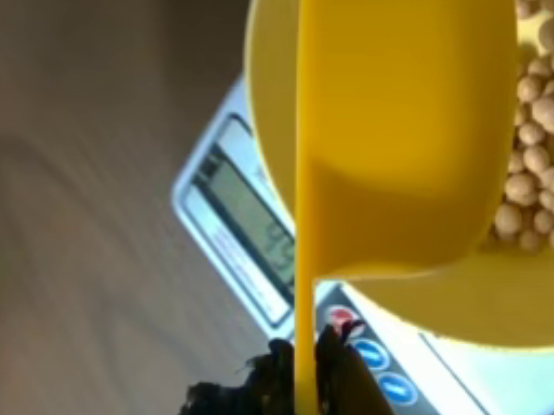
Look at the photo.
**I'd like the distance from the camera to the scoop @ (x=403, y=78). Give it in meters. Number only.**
0.098

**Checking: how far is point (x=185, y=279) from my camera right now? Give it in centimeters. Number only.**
32.2

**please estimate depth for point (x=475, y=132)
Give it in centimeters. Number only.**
10.1

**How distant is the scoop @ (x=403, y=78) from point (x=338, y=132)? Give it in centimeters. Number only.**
1.2

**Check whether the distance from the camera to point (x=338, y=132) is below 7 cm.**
No.

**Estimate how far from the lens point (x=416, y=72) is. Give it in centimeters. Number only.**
9.8

